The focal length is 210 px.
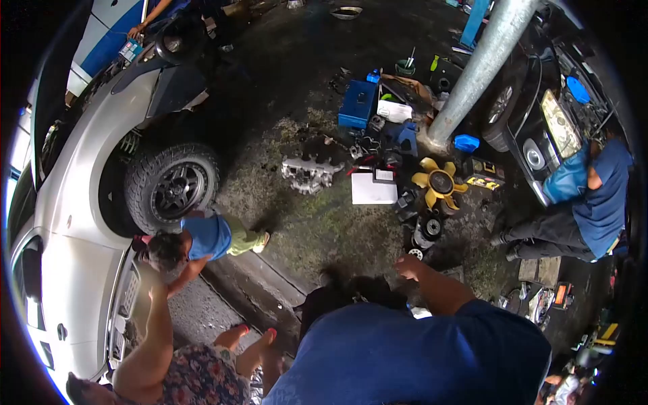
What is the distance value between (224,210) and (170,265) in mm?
918

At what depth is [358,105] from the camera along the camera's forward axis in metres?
1.489

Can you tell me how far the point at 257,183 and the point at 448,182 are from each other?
1425 millimetres

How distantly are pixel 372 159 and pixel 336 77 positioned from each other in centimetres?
100.2

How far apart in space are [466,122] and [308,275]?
6.283ft

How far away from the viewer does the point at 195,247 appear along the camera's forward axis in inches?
28.92

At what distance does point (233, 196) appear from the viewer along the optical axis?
1.528m

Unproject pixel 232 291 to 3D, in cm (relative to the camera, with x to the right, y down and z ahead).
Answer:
(-73.8, 63.9, 145.5)

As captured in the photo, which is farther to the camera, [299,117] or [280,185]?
[299,117]

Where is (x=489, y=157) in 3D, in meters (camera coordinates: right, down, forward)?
(1.340, -0.441, 1.256)

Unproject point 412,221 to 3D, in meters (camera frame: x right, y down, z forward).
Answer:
(0.594, 0.063, 1.316)

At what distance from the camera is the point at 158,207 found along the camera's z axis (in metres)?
1.018

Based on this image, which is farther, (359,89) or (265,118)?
(265,118)

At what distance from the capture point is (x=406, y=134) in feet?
4.212

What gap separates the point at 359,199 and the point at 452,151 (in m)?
0.971

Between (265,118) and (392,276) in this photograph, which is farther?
(265,118)

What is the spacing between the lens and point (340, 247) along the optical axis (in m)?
1.397

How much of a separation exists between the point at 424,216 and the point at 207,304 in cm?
180.0

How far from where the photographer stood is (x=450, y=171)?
1354mm

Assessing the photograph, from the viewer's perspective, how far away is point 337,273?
1.360 m

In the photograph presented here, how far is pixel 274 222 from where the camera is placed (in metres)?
1.442
